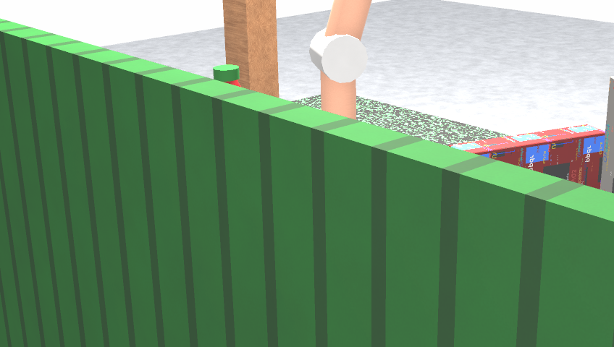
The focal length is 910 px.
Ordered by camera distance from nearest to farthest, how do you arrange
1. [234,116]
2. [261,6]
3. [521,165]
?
[234,116], [521,165], [261,6]

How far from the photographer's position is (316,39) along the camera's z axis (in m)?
1.189

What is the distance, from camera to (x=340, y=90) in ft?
3.850

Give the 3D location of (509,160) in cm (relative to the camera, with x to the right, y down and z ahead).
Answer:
(22.3, -1.4, 100.6)

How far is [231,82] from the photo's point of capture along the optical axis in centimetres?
104.5

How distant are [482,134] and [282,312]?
0.987 metres

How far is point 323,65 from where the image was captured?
1147mm

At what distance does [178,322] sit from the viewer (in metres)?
0.480

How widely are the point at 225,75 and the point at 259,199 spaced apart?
66.0 cm

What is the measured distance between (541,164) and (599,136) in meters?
0.080

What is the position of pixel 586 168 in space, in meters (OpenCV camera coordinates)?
(0.323, -0.005, 1.051)

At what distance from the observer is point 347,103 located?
46.55 inches

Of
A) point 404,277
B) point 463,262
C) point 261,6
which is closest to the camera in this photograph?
point 463,262

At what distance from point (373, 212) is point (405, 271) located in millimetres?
25

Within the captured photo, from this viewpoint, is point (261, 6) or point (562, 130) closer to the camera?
point (562, 130)

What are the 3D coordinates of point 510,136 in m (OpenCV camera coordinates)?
(0.231, -0.042, 1.037)

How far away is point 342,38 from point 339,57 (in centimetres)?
2.4

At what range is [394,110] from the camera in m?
1.479

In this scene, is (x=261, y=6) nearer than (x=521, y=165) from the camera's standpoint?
No

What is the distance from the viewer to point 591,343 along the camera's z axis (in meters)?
0.274

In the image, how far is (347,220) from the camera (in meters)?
0.351

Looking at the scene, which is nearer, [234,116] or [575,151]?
[234,116]

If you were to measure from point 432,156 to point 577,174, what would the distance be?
77.8cm
